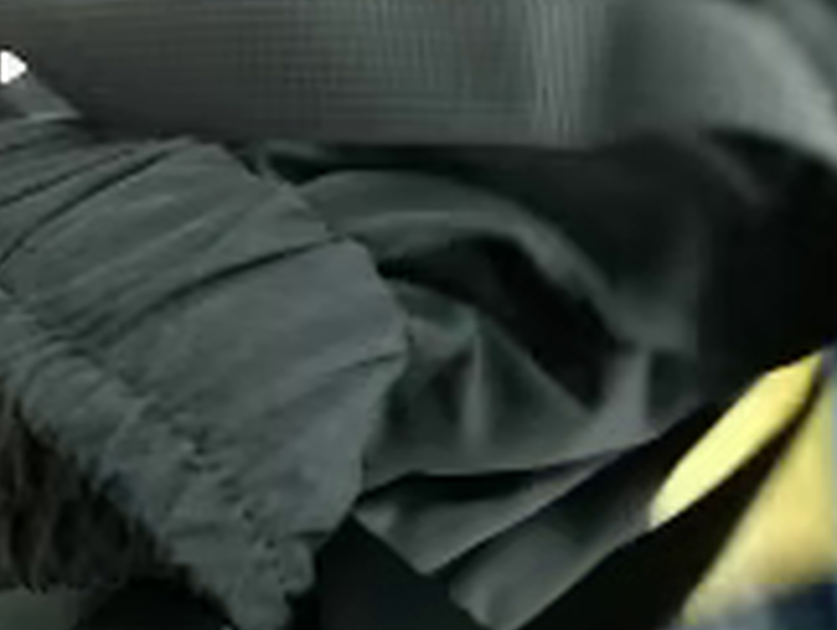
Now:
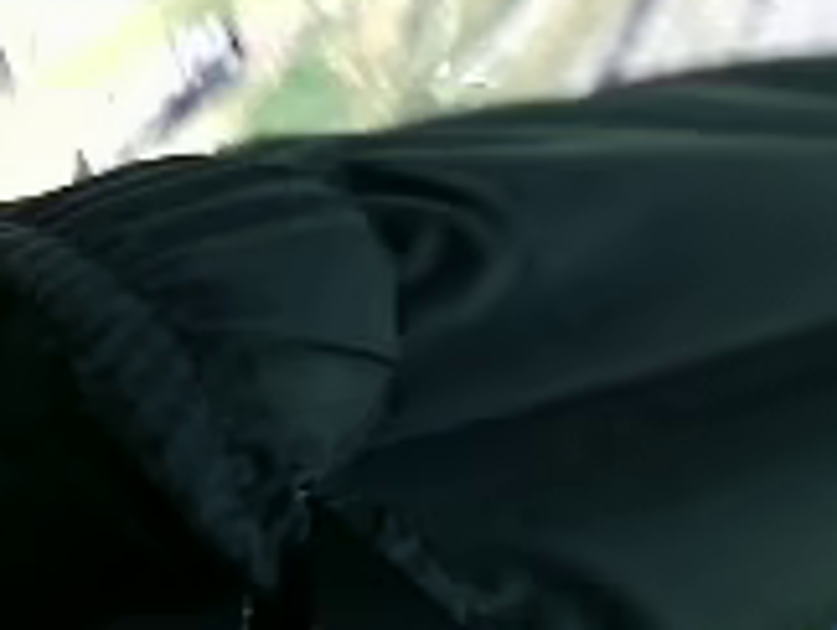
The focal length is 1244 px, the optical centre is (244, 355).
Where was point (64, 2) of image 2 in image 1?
out of view
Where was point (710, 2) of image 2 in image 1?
out of view
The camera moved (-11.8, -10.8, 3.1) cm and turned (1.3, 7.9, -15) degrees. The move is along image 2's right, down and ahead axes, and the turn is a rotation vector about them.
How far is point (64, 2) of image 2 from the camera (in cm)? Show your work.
Match in image 1: out of view, so can't triangulate
Estimated depth ~ 31.0 cm
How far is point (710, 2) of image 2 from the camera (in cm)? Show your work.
Match in image 1: out of view, so can't triangulate
Estimated depth ~ 47.9 cm
